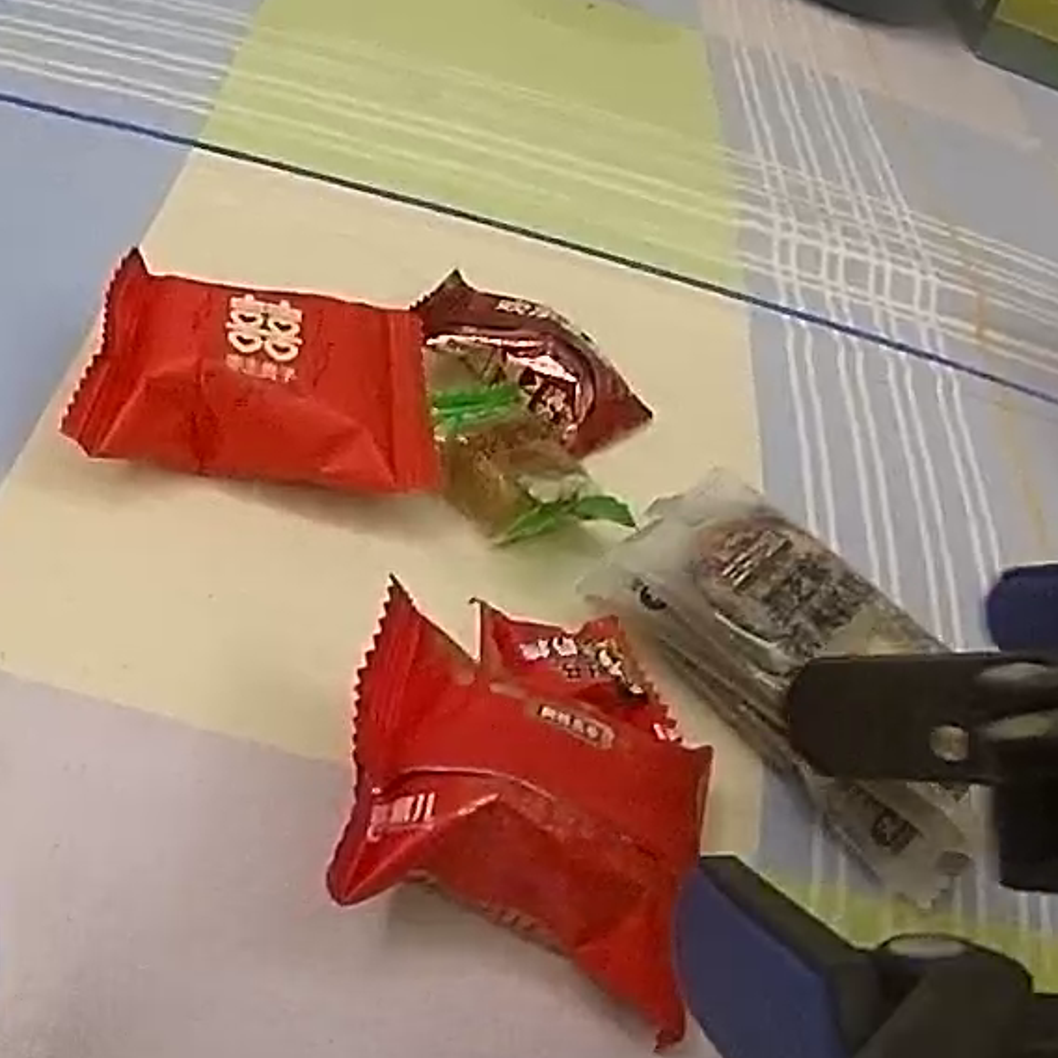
**Question:** Check this for me: is the red packet near (233, 382) narrower than 0.68 inches? (yes/no)
**Answer:** no

**Question:** State which way the red packet near (233, 382) must move sideways for it to be horizontally centred in the photo.
**Answer:** right

